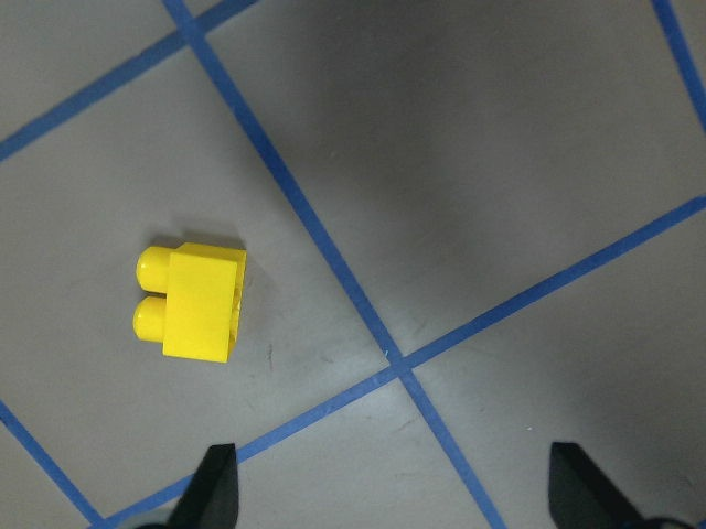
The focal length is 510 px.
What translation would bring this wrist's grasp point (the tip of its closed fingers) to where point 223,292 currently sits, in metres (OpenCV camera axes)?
(-0.086, -0.043, 0.125)

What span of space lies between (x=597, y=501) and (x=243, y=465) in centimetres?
28.1

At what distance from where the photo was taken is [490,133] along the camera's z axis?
11.84 inches

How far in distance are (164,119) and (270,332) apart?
0.462 feet

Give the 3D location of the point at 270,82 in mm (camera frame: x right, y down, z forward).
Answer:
(-48, -104, 287)

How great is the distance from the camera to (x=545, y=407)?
1.148ft

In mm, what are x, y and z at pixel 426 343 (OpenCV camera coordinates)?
(46, 50, 333)

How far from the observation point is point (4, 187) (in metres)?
0.293

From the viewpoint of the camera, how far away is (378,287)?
0.321 metres

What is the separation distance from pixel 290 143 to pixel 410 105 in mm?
73

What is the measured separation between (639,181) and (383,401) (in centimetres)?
21.3

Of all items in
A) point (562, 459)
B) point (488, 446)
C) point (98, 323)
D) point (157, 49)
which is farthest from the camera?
point (488, 446)

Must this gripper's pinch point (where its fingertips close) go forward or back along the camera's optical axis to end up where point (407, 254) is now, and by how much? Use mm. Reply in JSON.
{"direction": "forward", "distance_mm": 157}

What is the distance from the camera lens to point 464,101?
29.6 cm

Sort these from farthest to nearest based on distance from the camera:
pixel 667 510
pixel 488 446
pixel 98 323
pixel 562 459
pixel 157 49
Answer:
pixel 667 510 → pixel 488 446 → pixel 98 323 → pixel 157 49 → pixel 562 459

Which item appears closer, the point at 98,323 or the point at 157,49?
the point at 157,49

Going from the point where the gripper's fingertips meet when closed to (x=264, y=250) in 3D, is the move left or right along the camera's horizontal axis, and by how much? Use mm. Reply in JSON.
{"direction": "left", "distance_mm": 68}

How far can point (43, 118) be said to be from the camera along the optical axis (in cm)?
28.5

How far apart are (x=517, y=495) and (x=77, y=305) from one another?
0.324 m

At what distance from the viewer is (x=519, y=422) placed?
1.154ft

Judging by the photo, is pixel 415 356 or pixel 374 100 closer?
pixel 374 100

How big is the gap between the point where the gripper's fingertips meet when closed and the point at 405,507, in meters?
0.235

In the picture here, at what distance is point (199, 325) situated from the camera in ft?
0.948

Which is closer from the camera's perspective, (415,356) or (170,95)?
(170,95)

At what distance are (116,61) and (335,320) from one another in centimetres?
19.4

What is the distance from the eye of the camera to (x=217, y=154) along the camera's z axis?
296mm

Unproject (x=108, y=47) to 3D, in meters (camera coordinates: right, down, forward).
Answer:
(-0.135, -0.119, 0.278)
